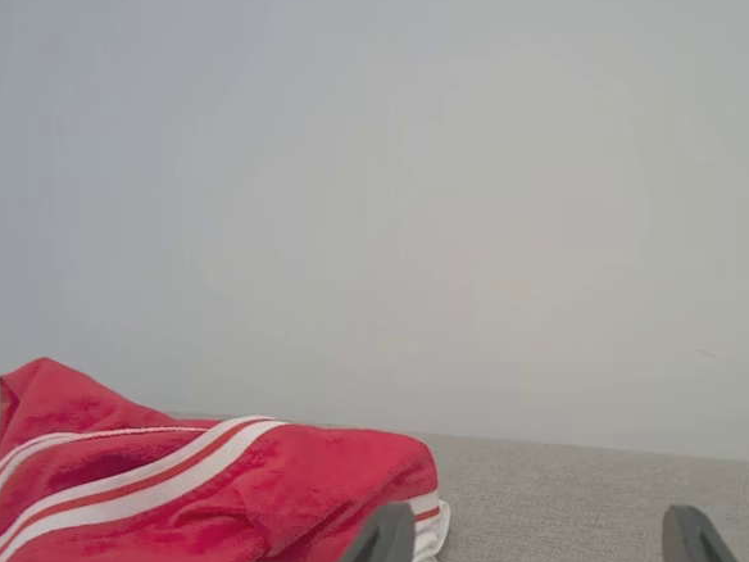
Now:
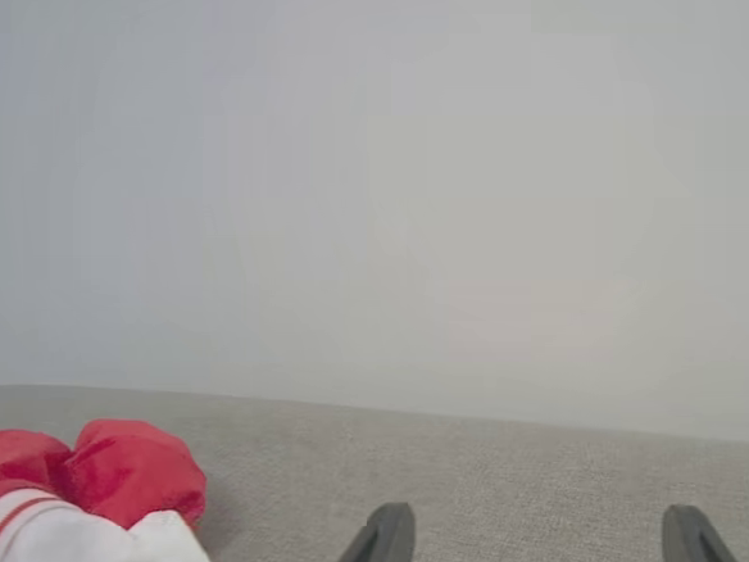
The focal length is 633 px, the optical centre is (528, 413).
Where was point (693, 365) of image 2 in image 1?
[649, 388]
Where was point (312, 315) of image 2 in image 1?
[301, 342]
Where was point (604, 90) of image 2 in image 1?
[565, 146]
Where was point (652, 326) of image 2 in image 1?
[611, 354]
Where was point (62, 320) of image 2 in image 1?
[62, 346]
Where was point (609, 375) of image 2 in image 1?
[574, 398]
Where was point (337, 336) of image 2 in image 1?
[324, 363]
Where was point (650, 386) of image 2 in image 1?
[612, 408]
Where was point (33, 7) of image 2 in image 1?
[49, 62]
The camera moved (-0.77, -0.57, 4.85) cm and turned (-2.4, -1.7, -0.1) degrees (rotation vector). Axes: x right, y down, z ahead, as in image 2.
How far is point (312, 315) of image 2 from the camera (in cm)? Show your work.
In image 1: (301, 342)
Lens distortion: small
With the camera's turn undone = (301, 342) rotated by (2.4, 1.7, 0.1) degrees = (321, 315)
Parallax in x = 321 - 312 = 9 px, too small to triangulate
Depth ~ 54.5 cm
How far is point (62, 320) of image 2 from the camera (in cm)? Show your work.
In image 1: (62, 346)
Lens distortion: too large to triangulate
Depth ~ 59.6 cm
